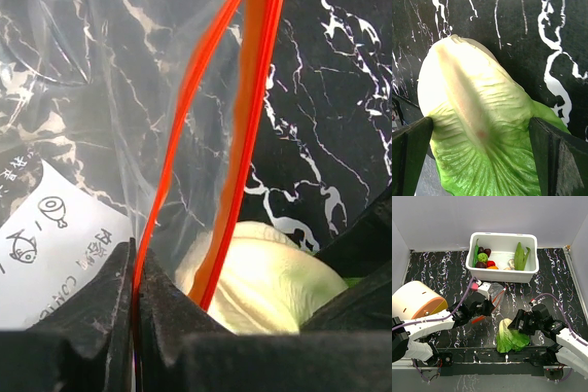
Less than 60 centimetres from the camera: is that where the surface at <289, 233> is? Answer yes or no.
Yes.
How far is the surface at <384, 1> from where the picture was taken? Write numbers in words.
Forty centimetres.
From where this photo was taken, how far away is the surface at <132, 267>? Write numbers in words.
Twelve centimetres.
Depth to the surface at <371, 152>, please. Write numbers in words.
Thirty-seven centimetres.
